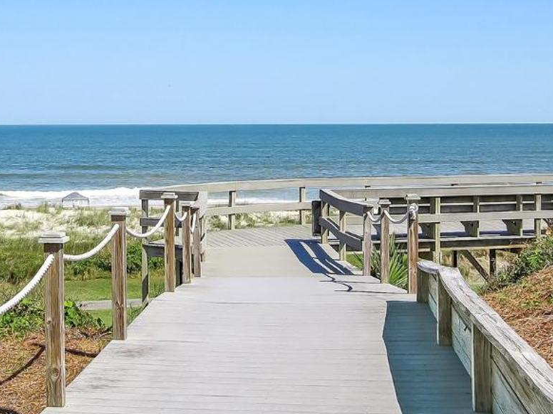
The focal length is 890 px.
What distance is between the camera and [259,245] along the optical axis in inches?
686

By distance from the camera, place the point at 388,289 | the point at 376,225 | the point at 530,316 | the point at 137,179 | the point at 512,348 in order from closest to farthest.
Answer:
the point at 512,348
the point at 530,316
the point at 388,289
the point at 376,225
the point at 137,179

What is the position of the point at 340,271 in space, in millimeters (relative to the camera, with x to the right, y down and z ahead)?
(1004, 1014, 14428)

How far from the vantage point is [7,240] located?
23926mm

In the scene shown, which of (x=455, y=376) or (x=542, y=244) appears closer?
(x=455, y=376)

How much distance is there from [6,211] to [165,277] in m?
28.8

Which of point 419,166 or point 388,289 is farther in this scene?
point 419,166

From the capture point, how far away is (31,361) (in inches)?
330

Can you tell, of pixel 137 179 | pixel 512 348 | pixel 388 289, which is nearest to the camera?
pixel 512 348

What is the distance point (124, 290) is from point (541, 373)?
464cm

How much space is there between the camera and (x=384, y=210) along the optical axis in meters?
11.6

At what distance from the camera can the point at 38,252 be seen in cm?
2082

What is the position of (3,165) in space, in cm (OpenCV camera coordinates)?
(-2345, -359, 7501)

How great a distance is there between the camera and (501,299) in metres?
9.53

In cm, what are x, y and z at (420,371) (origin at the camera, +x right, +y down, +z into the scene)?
(118, 135, 754)

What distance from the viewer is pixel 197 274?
518 inches

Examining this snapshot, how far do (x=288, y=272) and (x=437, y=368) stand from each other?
689 centimetres

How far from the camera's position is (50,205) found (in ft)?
129

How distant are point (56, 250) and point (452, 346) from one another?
12.4ft

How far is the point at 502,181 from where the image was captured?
62.0 feet

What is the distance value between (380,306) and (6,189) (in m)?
48.6

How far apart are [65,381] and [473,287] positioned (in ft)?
30.4

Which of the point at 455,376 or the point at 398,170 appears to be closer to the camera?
the point at 455,376
